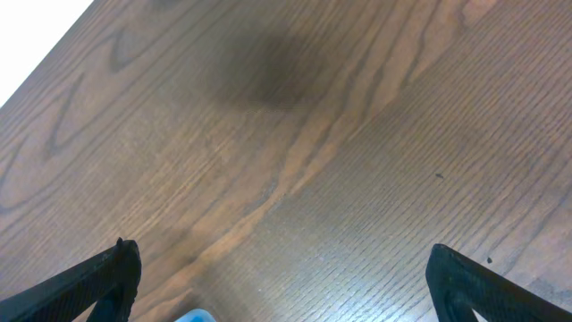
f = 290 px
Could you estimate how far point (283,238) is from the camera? 277 mm
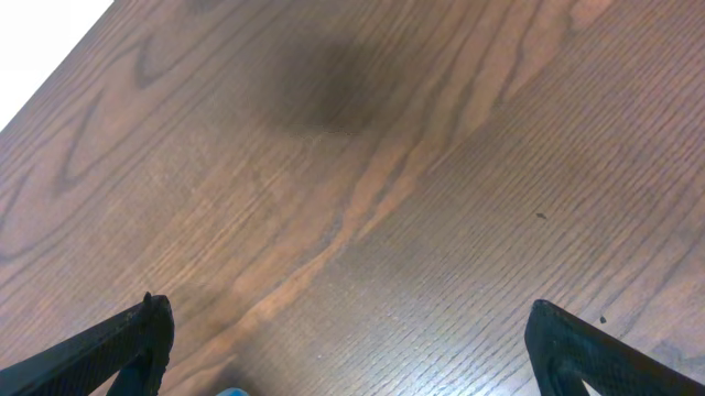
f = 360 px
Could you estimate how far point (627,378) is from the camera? 63 mm
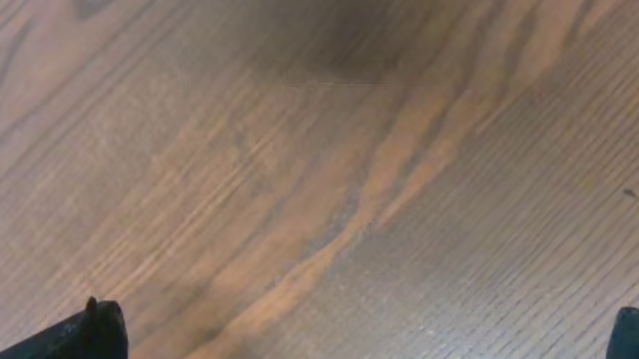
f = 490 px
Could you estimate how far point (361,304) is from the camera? 278 mm
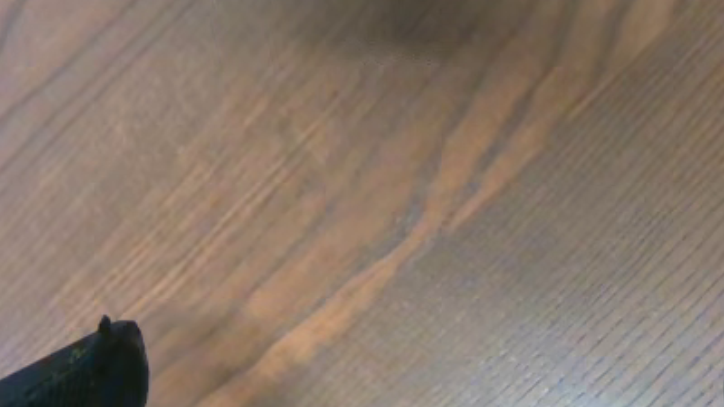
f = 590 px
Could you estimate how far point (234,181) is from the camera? 319 mm
